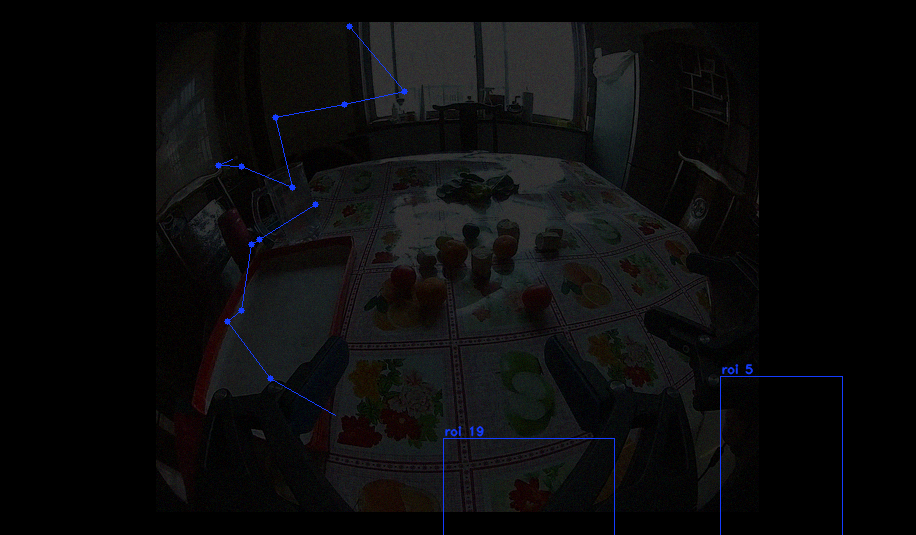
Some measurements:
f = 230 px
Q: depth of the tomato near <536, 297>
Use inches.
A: ~9.4 in
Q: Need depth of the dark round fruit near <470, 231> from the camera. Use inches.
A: ~14.0 in
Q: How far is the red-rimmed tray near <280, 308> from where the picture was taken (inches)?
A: ~10.3 in
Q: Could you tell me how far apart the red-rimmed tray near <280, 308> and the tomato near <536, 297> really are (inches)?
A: ~13.1 in
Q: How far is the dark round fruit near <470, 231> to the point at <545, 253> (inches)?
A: ~4.8 in
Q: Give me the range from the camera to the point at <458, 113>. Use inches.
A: ~53.0 in
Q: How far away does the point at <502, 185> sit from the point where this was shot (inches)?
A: ~19.1 in
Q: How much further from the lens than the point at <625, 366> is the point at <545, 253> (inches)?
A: ~6.1 in
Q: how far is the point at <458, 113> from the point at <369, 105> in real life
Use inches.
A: ~27.0 in
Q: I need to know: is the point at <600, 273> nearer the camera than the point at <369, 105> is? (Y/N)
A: Y
